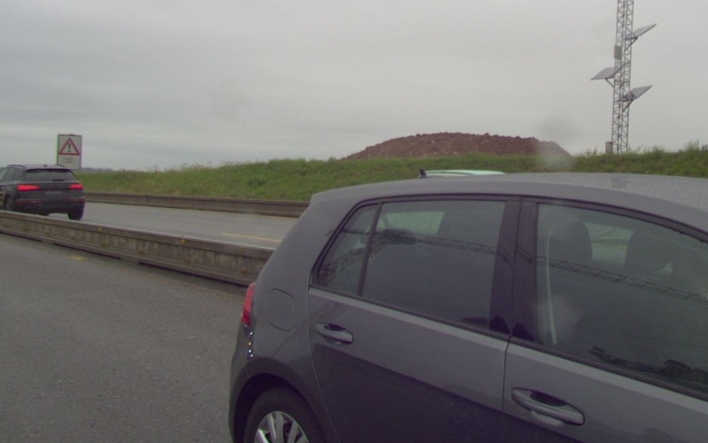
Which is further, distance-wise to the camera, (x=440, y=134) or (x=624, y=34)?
(x=440, y=134)

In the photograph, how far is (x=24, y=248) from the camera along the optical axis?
43.8ft

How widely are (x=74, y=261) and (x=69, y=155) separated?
30.6 m

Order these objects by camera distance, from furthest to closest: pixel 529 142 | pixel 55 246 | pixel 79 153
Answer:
pixel 529 142 > pixel 79 153 > pixel 55 246

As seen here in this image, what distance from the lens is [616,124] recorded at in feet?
105

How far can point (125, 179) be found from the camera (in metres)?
51.4

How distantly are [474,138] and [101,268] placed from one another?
3472 centimetres

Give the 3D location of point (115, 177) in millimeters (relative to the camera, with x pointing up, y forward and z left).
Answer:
(3610, 52844, 18579)

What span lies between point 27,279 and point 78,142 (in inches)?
1279

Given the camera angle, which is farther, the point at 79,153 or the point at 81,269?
the point at 79,153

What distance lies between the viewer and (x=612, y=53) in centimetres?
3205

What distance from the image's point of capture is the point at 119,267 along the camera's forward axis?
10.4 meters

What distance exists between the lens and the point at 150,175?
5011 cm

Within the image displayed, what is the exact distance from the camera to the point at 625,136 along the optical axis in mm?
31743

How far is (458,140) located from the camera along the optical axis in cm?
4191

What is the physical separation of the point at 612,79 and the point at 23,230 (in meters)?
28.2

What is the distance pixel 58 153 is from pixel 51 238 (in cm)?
2760

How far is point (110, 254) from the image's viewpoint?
444 inches

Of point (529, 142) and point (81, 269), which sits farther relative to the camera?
point (529, 142)

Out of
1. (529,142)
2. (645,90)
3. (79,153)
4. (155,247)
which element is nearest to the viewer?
(155,247)

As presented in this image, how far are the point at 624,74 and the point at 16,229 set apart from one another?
2825cm

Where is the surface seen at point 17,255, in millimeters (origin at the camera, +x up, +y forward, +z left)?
(-519, 12085, 5843)

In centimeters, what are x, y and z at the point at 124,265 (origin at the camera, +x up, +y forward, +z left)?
(-63, 1056, 353)
